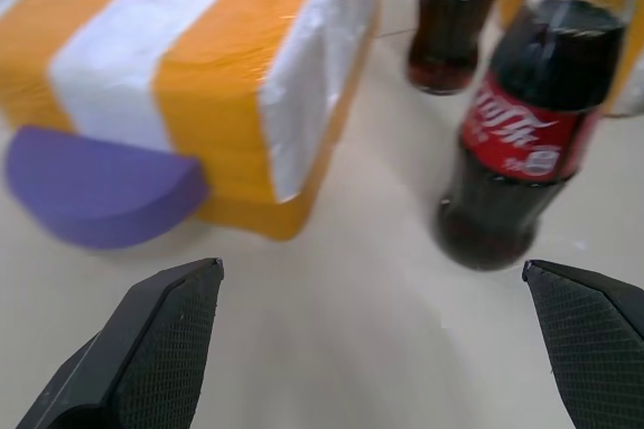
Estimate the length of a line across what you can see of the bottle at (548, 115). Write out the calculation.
Real size ≈ 4.7 cm
Edge pixels: (480, 88), (592, 133)
Size in the image = sqrt((592 - 480)^2 + (133 - 88)^2) = 121 px
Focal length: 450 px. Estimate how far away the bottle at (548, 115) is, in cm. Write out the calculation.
Distance = focal length * real size / size in the image = 450 * 4.7 / 121 = 17.5 cm
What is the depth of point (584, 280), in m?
0.082
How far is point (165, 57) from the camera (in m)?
0.202
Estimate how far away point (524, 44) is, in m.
0.158
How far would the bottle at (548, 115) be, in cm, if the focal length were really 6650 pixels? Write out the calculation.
Distance = focal length * real size / size in the image = 6650 * 4.7 / 121 = 258.3 cm
